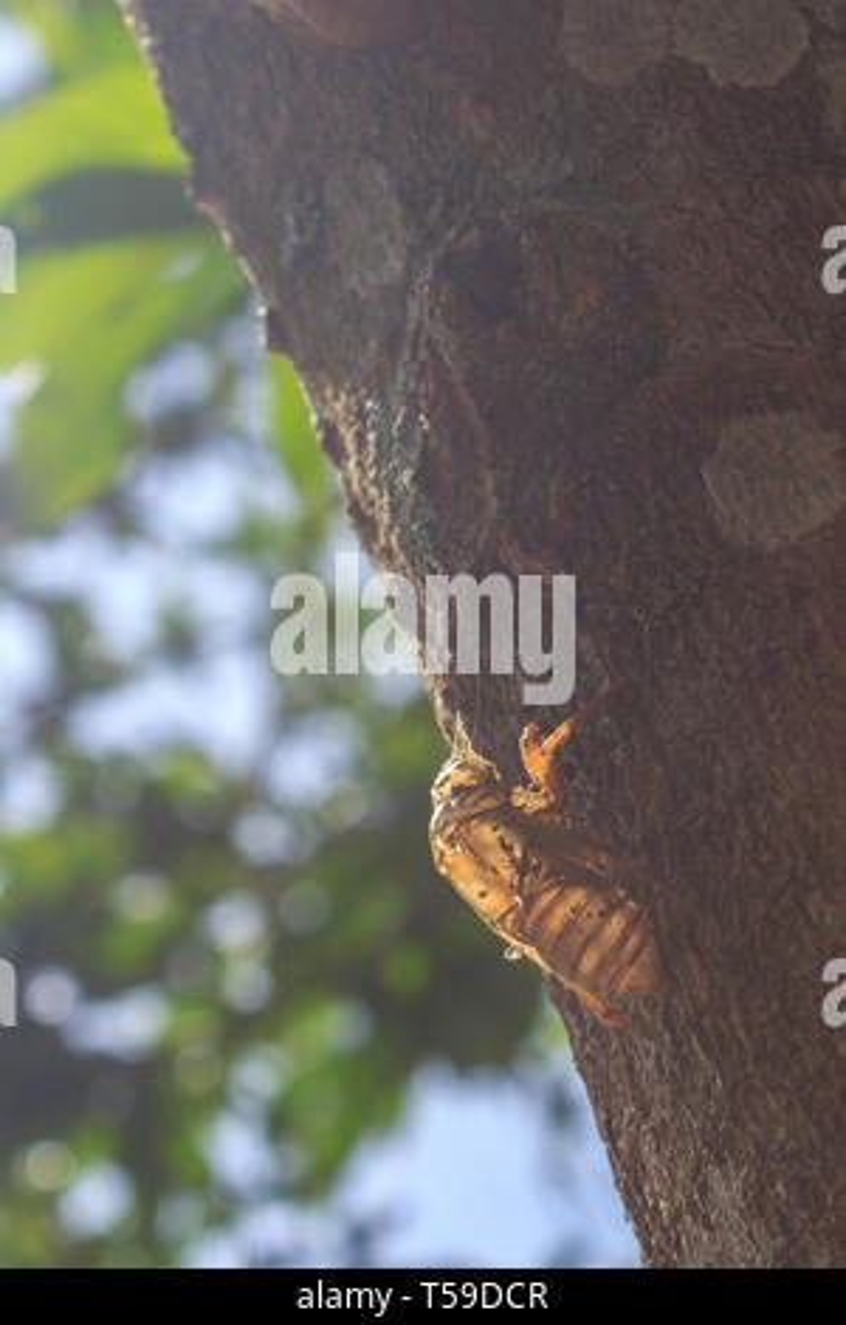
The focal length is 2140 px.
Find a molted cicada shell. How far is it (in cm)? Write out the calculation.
Location: (542, 878)
Endpoints: (452, 756), (630, 996)
Size in pixels = √((630 - 452)² + (996 - 756)²) = 299 px
Physical size ≈ 3.0 cm
Distance = focal length · physical size / size in pixels = 2140 · 3.0 / 299 = 21.5 cm
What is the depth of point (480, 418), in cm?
20.5
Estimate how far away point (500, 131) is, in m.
0.215
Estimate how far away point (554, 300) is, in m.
0.205
